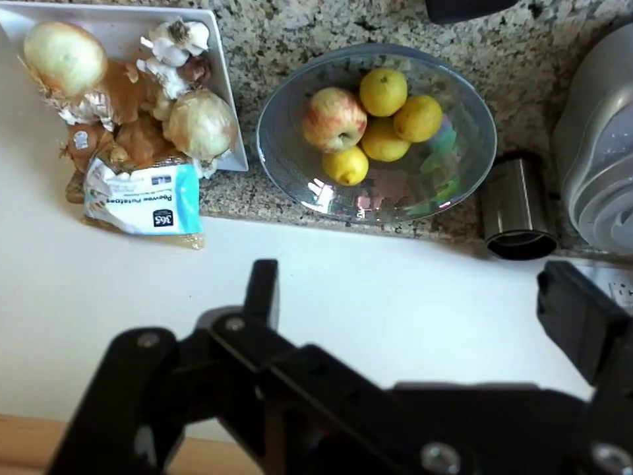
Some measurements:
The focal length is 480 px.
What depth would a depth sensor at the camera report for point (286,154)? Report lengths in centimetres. From the viewpoint of this photo, point (286,154) is 65.8 centimeters away.
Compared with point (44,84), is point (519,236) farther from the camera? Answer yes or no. yes
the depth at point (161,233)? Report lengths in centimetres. Point (161,233) is at a depth of 71.5 centimeters.
